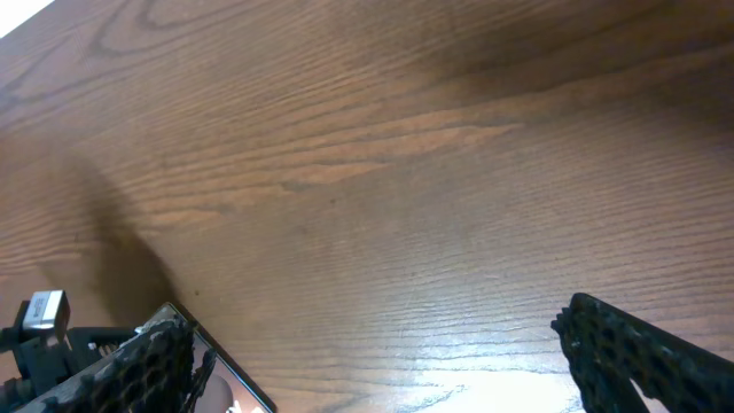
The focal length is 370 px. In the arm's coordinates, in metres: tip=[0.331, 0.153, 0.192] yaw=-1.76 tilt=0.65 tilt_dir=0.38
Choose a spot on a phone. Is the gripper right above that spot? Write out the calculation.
Phone: pixel (233, 394)
Where the gripper would land: (466, 278)
Error right in the image ≈ -0.214 m
Error up in the image ≈ -0.117 m
Image right, in the arm's axes = (cos(yaw), sin(yaw)) = (cos(-1.76), sin(-1.76)) = (-0.188, -0.982)
Image up, in the arm's axes = (-sin(yaw), cos(yaw)) = (0.982, -0.188)
Move = error right × image right + error up × image up = -0.214 × (-0.188, -0.982) + (-0.117) × (0.982, -0.188) = (-0.075, 0.232) m
New position = tip + move = (0.331, 0.153) + (-0.075, 0.232) = (0.256, 0.385) m
Length of the move = √((-0.075)² + 0.232²) = 0.244 m
Lined up (within 0.02 m)? 0.244 ≥ 0.02, so no
